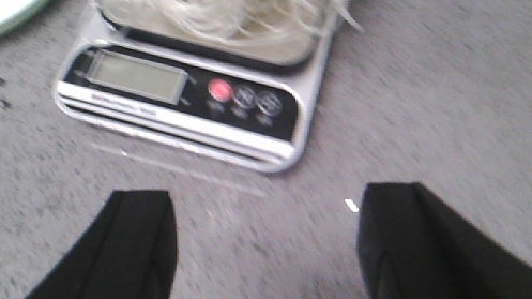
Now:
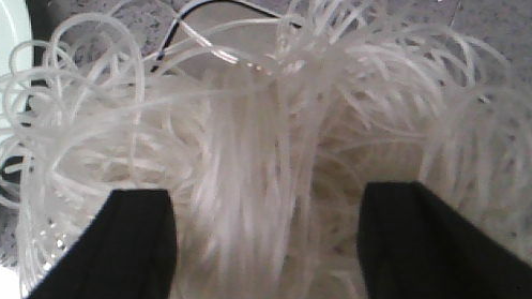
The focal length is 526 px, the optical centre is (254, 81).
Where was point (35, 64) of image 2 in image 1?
out of view
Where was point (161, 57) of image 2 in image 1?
out of view
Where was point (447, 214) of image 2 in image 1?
on the gripper
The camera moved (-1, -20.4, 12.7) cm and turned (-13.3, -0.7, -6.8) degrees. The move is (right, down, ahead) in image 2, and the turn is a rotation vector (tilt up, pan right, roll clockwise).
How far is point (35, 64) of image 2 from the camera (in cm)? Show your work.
Same point in image 1: out of view, so can't triangulate
Estimated depth ~ 23.5 cm
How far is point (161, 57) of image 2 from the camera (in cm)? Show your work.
Same point in image 1: out of view, so can't triangulate
Estimated depth ~ 23.7 cm
